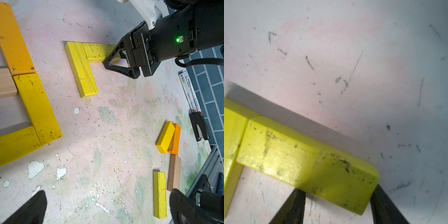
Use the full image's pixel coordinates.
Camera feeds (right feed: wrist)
1. In the image, to point at the yellow block at (x=308, y=164), up or down for the end effector?
up
2. How far from the camera would you say the yellow block at (x=308, y=164) is, in centimeters? No need to be exact.
8
